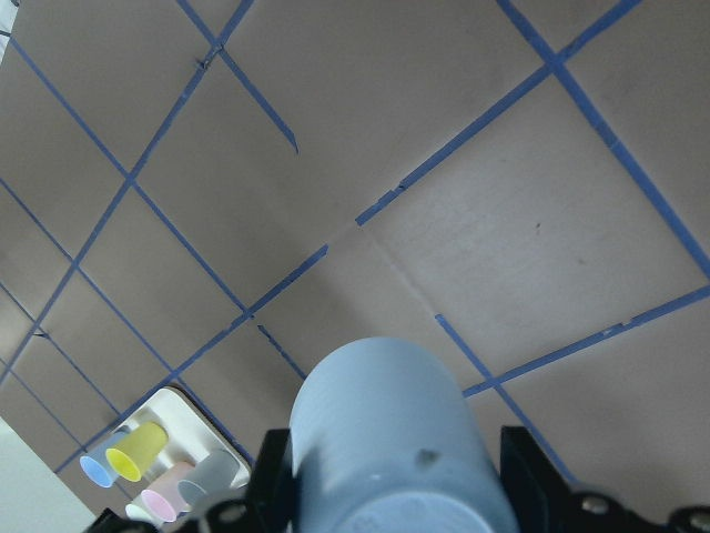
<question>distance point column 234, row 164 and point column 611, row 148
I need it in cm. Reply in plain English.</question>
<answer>Point column 611, row 148 lies at a distance from point column 234, row 164 of about 40.0 centimeters.</answer>
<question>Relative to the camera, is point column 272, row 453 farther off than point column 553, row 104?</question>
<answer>no</answer>
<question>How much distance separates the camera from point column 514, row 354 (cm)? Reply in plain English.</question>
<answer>The camera sees point column 514, row 354 at a depth of 56.1 centimeters.</answer>
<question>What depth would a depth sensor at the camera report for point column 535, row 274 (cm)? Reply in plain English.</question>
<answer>Point column 535, row 274 is at a depth of 50.9 centimeters.</answer>
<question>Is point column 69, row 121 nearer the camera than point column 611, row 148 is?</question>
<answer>no</answer>
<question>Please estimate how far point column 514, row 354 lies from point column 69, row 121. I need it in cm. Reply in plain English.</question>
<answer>The direct distance between point column 514, row 354 and point column 69, row 121 works out to 64.3 centimeters.</answer>
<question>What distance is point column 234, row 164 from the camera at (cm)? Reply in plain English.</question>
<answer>The camera sees point column 234, row 164 at a depth of 60.4 centimeters.</answer>
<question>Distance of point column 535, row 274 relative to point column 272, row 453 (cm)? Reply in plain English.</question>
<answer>Point column 272, row 453 and point column 535, row 274 sit about 42.3 centimeters from each other.</answer>
